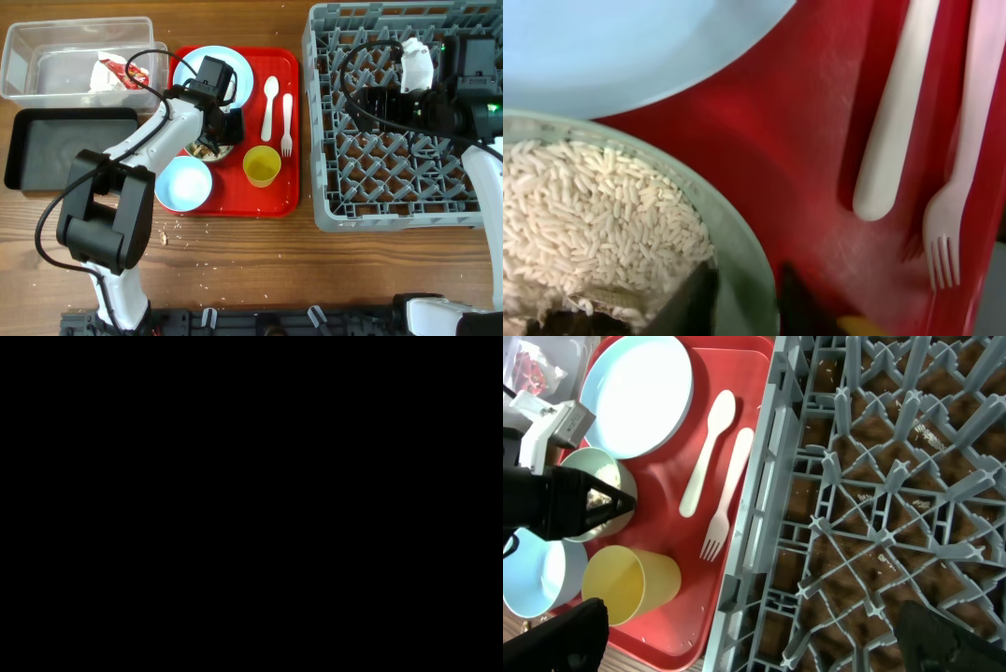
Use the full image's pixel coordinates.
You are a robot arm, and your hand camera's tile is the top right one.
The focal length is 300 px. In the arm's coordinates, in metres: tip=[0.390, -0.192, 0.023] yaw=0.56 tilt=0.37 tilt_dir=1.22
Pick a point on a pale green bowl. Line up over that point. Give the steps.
Pale green bowl: at (728, 224)
Where the gripper would land: (743, 274)
Offset right in the image: about -0.004 m
Offset up in the image: about 0.017 m
Image right, in the arm's axes = (cos(yaw), sin(yaw)) = (cos(0.56), sin(0.56)) = (0.847, 0.531)
Image up, in the arm's axes = (-sin(yaw), cos(yaw)) = (-0.531, 0.847)
Move = offset right * image right + offset up * image up = -0.004 * (0.847, 0.531) + 0.017 * (-0.531, 0.847) = (-0.012, 0.012) m
Target = tip + move = (0.390, -0.192) + (-0.012, 0.012) = (0.378, -0.180) m
Length of the move = sqrt((-0.012)^2 + 0.012^2) = 0.017 m
Already lined up (within 0.02 m)? 0.017 < 0.02, so yes
